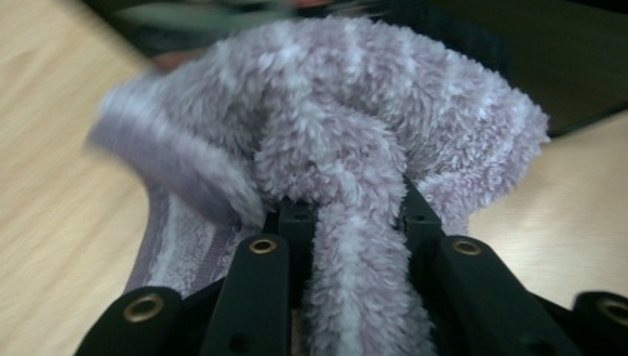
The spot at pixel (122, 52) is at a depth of 15.2 cm.
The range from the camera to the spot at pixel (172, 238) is 9.6 cm.
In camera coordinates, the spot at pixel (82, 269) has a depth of 11.6 cm.
